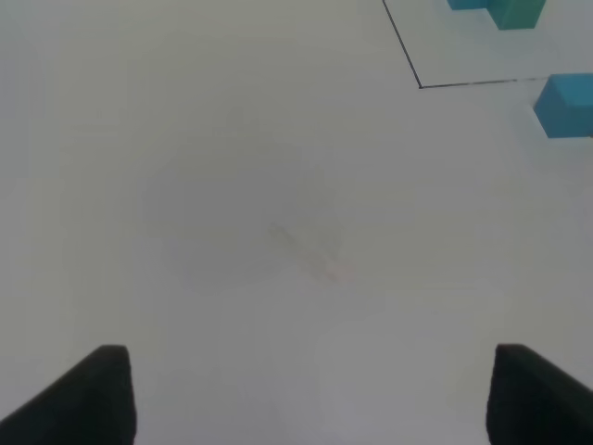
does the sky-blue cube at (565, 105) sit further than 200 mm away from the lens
Yes.
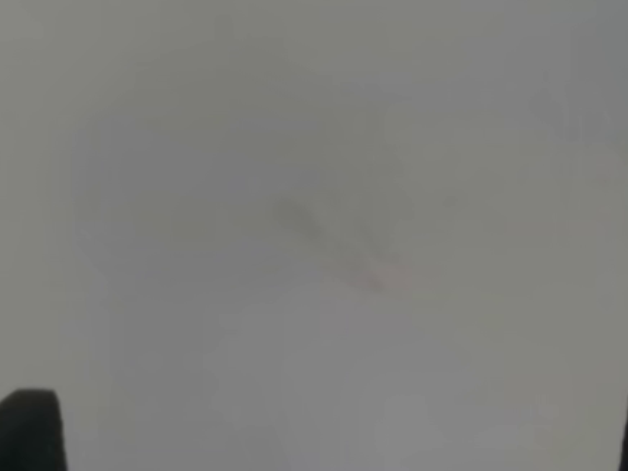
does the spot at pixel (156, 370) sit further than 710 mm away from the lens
No.
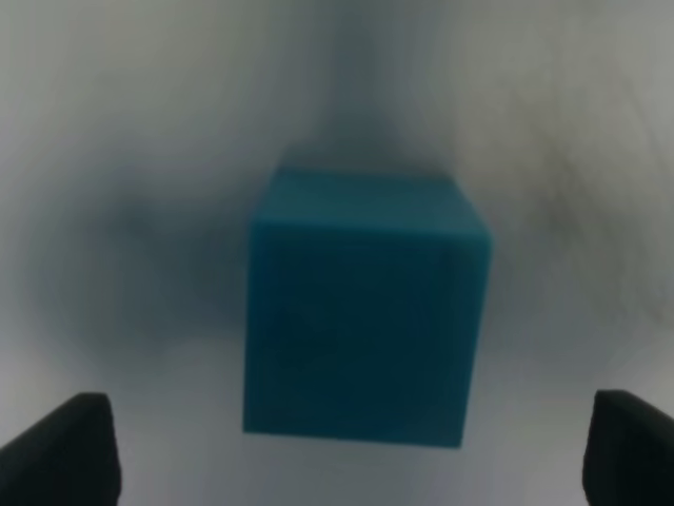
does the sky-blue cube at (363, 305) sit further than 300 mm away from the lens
No.
